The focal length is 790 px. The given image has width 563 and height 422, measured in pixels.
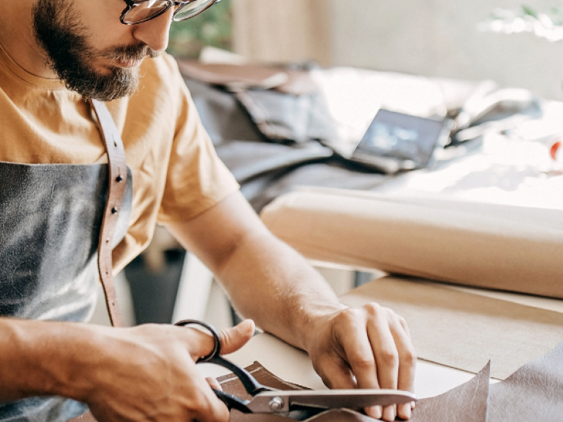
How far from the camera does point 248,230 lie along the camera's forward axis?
4.08 feet

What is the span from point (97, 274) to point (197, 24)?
2142mm

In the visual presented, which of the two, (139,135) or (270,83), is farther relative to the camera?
(270,83)

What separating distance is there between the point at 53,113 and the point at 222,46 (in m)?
2.55

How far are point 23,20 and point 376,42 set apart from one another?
96.8 inches

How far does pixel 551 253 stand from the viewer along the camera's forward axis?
1.11 metres

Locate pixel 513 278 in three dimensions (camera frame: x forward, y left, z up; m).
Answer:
(1.13, -0.33, -0.09)

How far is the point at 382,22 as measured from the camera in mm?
3304

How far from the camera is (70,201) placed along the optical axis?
1.10 m

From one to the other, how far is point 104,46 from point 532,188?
1060 millimetres

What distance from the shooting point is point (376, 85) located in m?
2.50

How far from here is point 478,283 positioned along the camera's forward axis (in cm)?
116

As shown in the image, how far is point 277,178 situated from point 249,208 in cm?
72

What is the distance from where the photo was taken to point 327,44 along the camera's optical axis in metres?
3.55

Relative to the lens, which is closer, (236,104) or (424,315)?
(424,315)

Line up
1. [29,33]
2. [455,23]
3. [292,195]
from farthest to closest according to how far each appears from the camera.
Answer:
1. [455,23]
2. [292,195]
3. [29,33]

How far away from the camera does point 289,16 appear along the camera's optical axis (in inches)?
138

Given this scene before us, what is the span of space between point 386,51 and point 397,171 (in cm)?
142

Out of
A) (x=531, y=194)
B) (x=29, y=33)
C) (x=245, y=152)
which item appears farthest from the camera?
(x=245, y=152)

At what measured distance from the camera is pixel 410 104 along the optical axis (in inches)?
95.2

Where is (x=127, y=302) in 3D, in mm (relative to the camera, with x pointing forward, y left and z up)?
(2728, 530, -315)

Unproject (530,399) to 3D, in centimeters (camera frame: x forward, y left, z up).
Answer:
(86, -26, -20)

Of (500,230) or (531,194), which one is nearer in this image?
(500,230)
